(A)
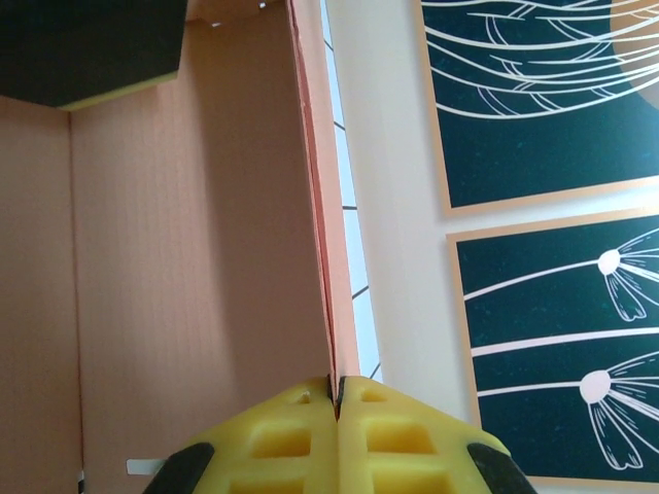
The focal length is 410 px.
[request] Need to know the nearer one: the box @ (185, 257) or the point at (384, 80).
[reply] The box @ (185, 257) is the nearer one.
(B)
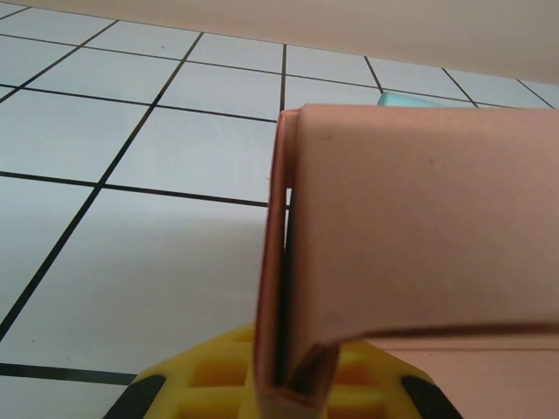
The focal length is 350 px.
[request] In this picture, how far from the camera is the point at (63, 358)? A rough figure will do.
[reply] 121 mm.
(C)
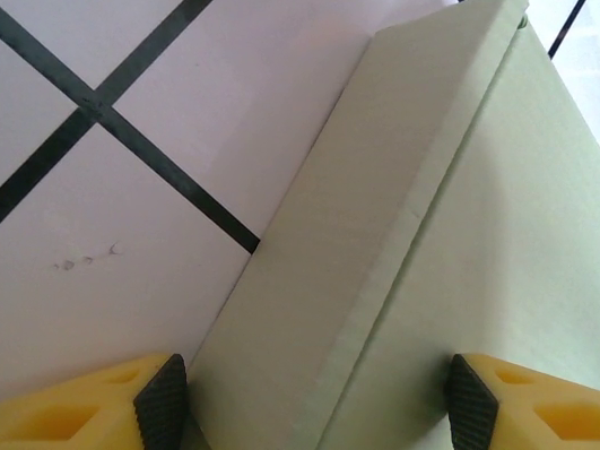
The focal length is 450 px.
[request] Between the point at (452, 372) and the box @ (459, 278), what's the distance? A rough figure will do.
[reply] About 19 mm, straight-line.
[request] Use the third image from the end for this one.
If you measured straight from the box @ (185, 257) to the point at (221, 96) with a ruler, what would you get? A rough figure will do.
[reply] Roughly 61 mm.
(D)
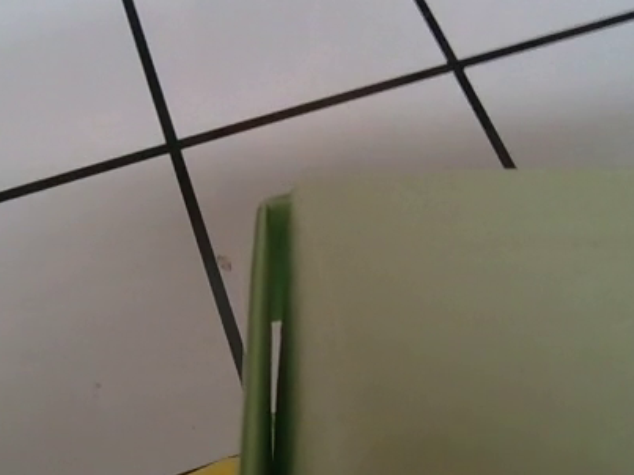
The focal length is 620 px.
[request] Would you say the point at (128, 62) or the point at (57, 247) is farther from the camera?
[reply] I think the point at (128, 62).
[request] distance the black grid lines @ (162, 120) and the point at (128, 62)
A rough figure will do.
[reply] They're about 27 mm apart.
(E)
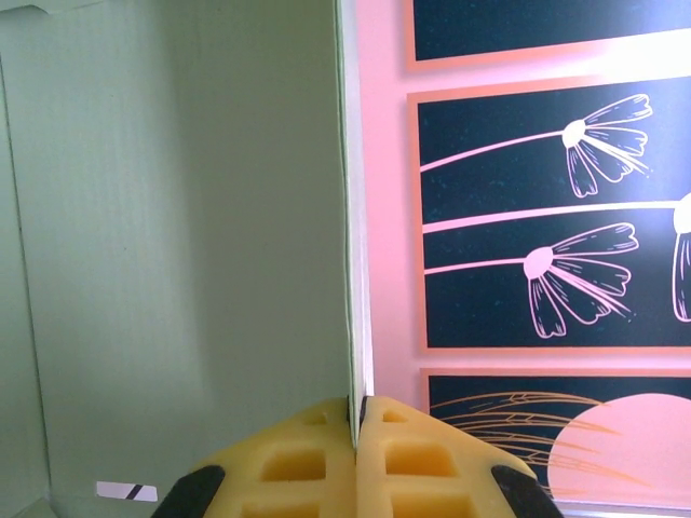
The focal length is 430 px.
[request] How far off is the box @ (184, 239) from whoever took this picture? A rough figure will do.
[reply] I'd estimate 135 mm.
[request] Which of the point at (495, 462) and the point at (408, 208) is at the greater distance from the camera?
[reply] My answer is the point at (408, 208).
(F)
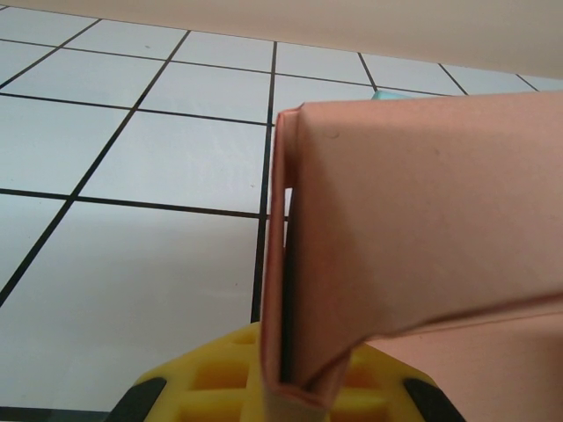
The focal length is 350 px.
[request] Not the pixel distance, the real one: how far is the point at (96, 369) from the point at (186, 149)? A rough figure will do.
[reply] They're about 140 mm apart.
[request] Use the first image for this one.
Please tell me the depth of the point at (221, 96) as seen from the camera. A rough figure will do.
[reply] I'd say 143 mm.
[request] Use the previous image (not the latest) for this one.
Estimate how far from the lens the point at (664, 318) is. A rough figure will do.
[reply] 503 mm from the camera.
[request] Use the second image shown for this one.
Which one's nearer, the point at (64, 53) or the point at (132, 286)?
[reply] Closer: the point at (132, 286)
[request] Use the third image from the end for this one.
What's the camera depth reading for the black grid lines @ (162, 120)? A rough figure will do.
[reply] Its depth is about 205 mm.
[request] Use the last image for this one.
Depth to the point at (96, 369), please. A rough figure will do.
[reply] Somewhere near 120 mm.
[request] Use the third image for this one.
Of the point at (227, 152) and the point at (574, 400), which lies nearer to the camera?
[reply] The point at (574, 400) is nearer the lens.
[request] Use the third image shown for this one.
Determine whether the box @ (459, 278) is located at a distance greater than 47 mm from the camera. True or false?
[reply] True.
